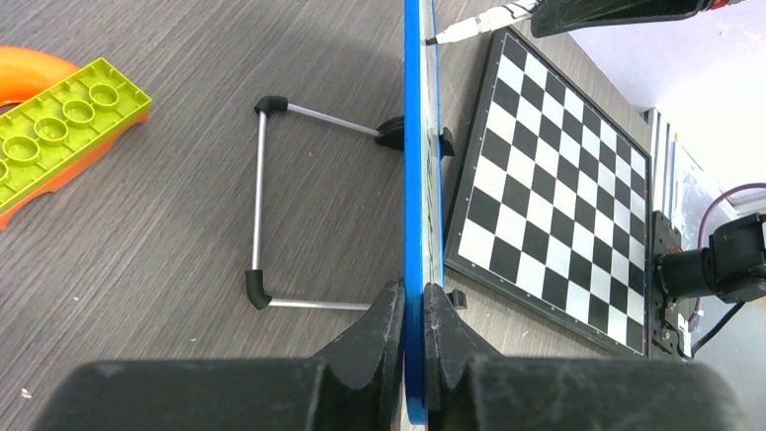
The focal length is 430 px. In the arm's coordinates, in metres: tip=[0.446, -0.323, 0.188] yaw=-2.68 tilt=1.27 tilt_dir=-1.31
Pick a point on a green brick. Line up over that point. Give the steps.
Green brick: pixel (56, 128)
Going straight down, the gripper lands at: (277, 337)
Error right in the picture ~ -0.133 m
Error up in the picture ~ 0.094 m
Picture right, in the arm's axes = (cos(yaw), sin(yaw)) = (cos(-2.68), sin(-2.68)) = (-0.895, -0.445)
Picture up, in the arm's axes = (-sin(yaw), cos(yaw)) = (0.445, -0.895)
Move = error right * picture right + error up * picture up = -0.133 * (-0.895, -0.445) + 0.094 * (0.445, -0.895) = (0.161, -0.025) m
New position = tip + move = (0.446, -0.323) + (0.161, -0.025) = (0.607, -0.348) m
Distance to move = sqrt(0.161**2 + (-0.025)**2) = 0.163 m
Lined up to begin with (within 0.02 m)? 0.163 >= 0.02, so no
